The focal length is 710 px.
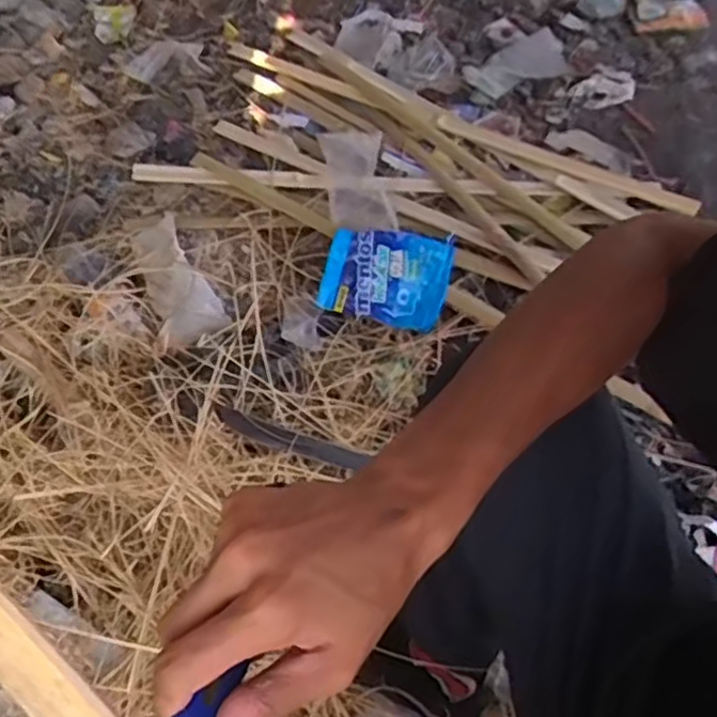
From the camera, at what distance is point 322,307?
111.8 cm

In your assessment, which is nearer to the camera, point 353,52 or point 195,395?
point 195,395

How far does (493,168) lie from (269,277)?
434 mm

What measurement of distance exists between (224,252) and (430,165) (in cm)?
39.1

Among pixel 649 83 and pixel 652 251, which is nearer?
pixel 652 251

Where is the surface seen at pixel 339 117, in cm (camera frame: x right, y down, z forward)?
(-4.1, -44.2, 134.3)

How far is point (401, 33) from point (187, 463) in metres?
1.01

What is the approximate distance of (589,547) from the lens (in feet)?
1.64

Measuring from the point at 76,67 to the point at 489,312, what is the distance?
985 millimetres

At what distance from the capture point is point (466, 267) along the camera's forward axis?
1.15 m

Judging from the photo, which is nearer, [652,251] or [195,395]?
[652,251]

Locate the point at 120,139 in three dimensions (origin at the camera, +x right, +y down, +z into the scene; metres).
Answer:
(-0.447, -0.408, 1.308)

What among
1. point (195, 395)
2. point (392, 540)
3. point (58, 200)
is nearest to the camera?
point (392, 540)

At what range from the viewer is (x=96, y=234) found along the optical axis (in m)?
1.16

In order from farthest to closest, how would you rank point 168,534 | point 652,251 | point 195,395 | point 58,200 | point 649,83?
1. point 649,83
2. point 58,200
3. point 195,395
4. point 168,534
5. point 652,251

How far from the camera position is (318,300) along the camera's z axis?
112.7 cm

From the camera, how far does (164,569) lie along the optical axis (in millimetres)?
773

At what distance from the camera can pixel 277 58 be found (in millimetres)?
1413

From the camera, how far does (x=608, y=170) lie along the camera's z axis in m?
1.27

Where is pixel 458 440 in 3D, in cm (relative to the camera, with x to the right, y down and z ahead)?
(4.9, 4.2, 36.4)

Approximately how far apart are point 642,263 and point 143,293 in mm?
828

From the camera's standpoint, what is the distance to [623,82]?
1357mm

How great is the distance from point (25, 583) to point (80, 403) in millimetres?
258
